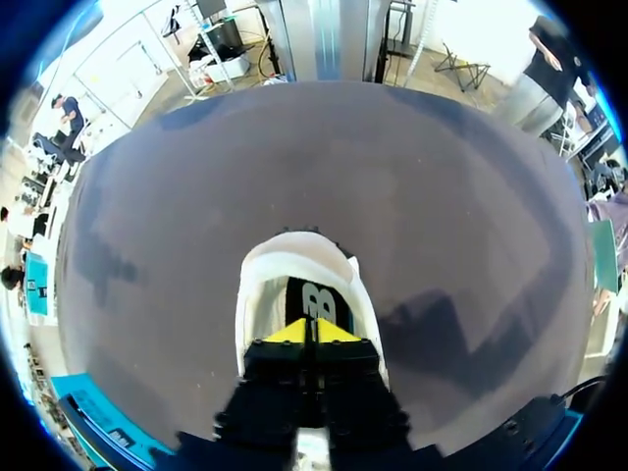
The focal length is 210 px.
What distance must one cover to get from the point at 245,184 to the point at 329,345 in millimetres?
202

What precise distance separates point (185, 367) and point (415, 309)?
0.887 ft

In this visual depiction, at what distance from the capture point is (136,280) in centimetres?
21.5

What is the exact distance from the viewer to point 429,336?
0.171m

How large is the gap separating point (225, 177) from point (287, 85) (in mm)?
192

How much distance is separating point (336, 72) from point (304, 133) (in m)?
0.439

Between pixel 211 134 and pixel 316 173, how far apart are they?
0.182 metres

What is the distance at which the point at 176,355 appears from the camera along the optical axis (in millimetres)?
187

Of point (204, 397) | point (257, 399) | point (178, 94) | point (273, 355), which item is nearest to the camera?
point (257, 399)

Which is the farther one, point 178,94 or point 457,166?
point 178,94

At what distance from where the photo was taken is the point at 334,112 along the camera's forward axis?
0.246m

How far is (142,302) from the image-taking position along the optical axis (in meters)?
0.207

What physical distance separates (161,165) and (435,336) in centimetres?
44.4

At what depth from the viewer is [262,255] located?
118 millimetres

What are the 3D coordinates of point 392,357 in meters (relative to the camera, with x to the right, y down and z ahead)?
(0.079, 0.116, 0.171)

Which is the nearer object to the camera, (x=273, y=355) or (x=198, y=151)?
(x=273, y=355)

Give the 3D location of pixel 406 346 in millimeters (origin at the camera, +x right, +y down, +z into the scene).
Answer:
(94, 106, 172)

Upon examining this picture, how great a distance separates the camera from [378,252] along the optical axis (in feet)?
0.647

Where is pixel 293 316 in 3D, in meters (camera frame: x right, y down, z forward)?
(-0.011, 0.047, 0.121)

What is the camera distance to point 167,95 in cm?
157.1

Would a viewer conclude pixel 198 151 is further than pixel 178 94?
No

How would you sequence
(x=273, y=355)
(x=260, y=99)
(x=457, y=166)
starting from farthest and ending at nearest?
(x=260, y=99), (x=457, y=166), (x=273, y=355)

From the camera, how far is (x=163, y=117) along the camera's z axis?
29.9cm
